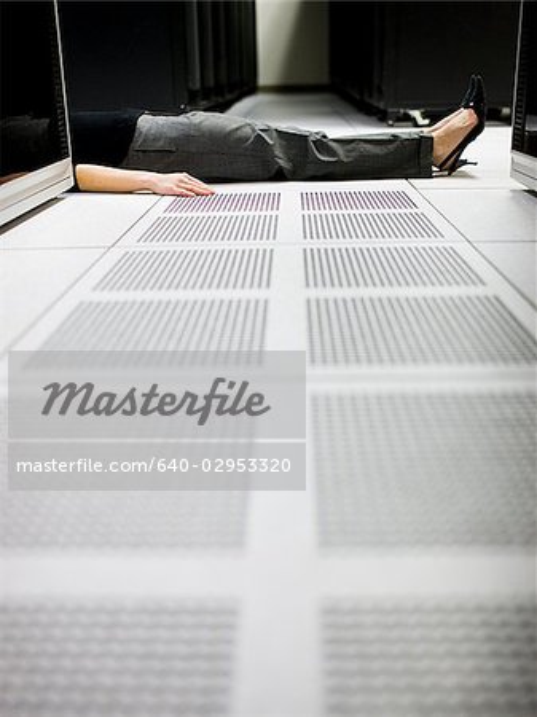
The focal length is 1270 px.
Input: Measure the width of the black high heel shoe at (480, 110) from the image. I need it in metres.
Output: 0.09
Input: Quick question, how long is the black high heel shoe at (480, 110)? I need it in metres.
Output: 0.28
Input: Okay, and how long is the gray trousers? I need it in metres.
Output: 0.84
